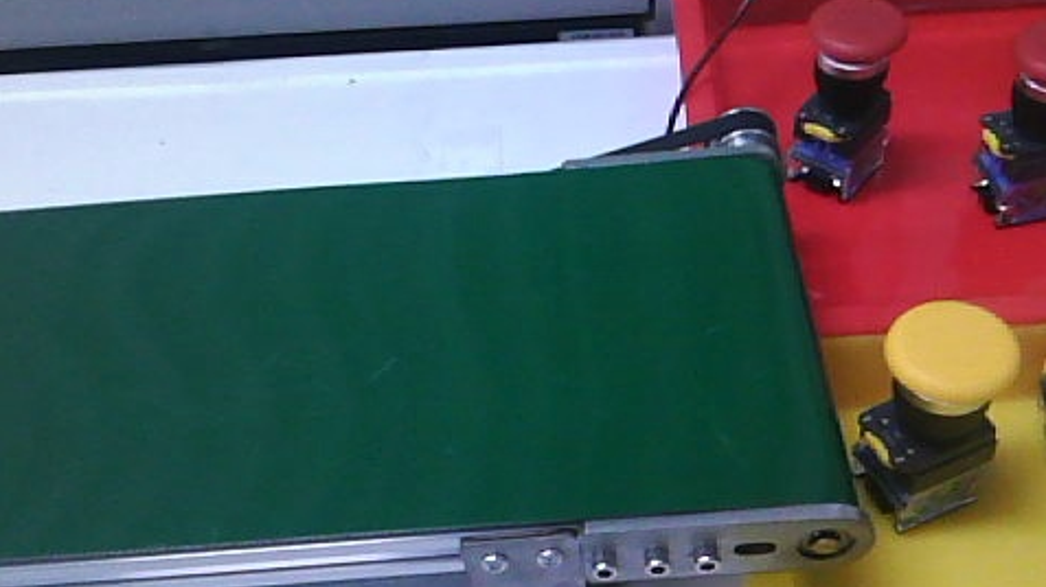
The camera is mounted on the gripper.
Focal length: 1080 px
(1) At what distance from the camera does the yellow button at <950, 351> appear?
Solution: Roughly 314 mm.
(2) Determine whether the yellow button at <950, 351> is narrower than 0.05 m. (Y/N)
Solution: Y
